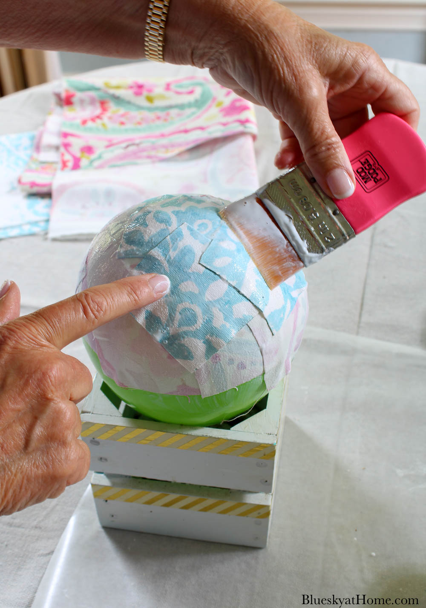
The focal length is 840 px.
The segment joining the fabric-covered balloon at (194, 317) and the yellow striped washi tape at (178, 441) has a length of 9.5cm.
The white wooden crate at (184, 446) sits 50.7cm from the camera.
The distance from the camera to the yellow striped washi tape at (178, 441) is 50.6cm.
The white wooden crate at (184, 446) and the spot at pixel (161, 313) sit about 9.9cm from each other.
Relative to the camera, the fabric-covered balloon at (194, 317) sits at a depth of 45.0cm.
